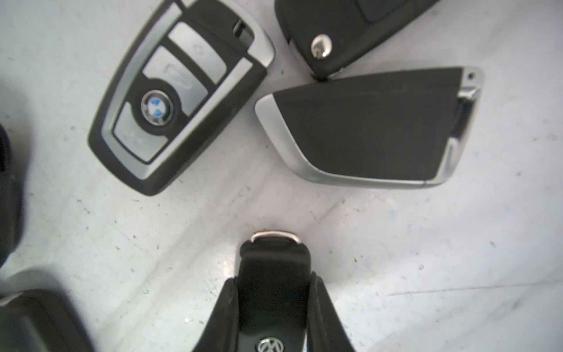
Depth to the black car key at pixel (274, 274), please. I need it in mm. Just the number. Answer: 84
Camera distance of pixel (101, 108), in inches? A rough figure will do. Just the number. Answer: 3
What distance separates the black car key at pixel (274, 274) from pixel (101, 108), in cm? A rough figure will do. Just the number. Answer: 9
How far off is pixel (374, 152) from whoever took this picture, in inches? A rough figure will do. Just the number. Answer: 3
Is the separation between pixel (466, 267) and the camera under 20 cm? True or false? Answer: True
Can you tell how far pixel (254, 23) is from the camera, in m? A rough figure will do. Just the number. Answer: 0.07
